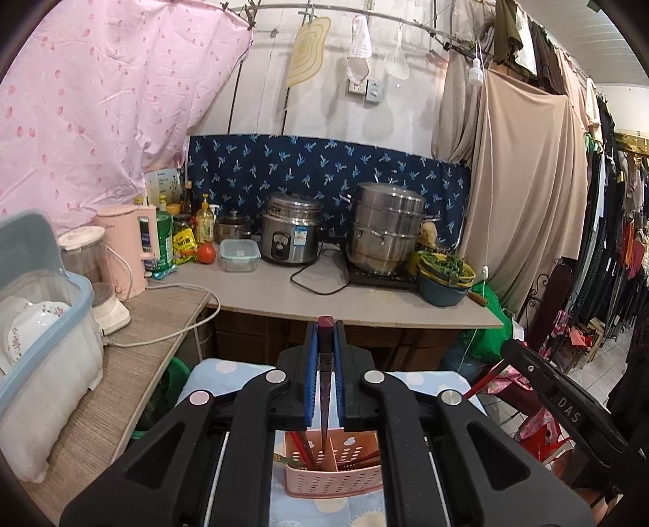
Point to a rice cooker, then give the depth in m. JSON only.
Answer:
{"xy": [290, 229], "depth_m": 0.907}

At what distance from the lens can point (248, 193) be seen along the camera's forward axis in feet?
3.76

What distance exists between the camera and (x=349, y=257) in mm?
980

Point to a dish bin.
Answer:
[41, 324]

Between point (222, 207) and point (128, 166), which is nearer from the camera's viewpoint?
point (128, 166)

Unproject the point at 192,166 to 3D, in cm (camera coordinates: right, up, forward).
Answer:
(-66.7, 48.1, 105.5)

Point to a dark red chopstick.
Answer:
(325,389)

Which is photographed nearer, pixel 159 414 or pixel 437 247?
pixel 159 414

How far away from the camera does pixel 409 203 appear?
0.82 m

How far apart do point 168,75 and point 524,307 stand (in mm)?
2112

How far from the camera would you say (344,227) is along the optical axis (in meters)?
1.25

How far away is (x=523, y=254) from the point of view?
106.7 centimetres

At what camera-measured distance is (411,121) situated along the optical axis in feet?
3.70

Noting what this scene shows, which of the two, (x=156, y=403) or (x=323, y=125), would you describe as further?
(x=323, y=125)

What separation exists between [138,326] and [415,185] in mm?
1252

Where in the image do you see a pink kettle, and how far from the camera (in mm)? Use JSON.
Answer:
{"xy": [130, 247], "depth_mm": 512}

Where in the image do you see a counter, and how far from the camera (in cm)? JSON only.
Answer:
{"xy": [284, 292], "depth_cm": 79.0}

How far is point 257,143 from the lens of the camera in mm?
1034

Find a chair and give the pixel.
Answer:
(539, 442)

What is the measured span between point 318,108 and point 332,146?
0.26 meters

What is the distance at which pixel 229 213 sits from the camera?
1.14 meters

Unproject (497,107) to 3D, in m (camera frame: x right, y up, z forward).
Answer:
(0.869, 0.785, 0.845)

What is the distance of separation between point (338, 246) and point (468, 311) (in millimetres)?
717
